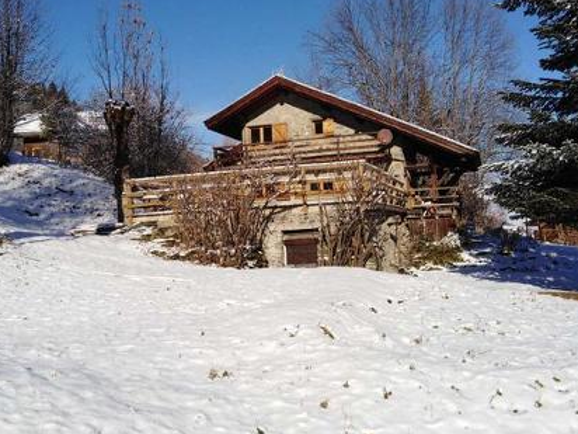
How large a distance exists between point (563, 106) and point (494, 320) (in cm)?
653

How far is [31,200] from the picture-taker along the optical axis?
74.4 ft

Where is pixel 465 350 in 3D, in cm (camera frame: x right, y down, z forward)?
(262, 198, 875)

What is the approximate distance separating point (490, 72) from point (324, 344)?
33.4 metres

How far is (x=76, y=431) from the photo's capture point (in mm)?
5144

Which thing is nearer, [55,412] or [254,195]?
[55,412]

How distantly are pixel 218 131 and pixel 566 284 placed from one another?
15.6 metres

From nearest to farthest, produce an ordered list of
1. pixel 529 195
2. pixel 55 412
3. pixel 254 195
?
pixel 55 412 → pixel 529 195 → pixel 254 195

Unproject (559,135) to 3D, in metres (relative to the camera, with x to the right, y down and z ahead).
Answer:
(6.48, -1.97, 13.95)

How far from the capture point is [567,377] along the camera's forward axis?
24.2 feet

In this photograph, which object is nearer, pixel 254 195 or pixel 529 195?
pixel 529 195

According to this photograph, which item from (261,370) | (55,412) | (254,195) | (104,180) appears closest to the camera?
(55,412)

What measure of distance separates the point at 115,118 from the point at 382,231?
10.6 meters

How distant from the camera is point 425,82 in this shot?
36827 mm

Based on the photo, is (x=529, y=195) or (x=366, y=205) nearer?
(x=529, y=195)

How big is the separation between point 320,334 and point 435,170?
55.5 ft

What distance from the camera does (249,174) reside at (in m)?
16.6

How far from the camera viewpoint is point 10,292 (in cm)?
1006

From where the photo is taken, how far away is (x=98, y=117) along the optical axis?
110ft

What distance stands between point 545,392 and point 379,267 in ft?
35.5

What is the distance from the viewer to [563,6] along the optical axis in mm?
13359

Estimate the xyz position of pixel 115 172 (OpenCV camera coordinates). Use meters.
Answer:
(-6.62, -1.72, 21.40)

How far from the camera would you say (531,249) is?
22.8 metres
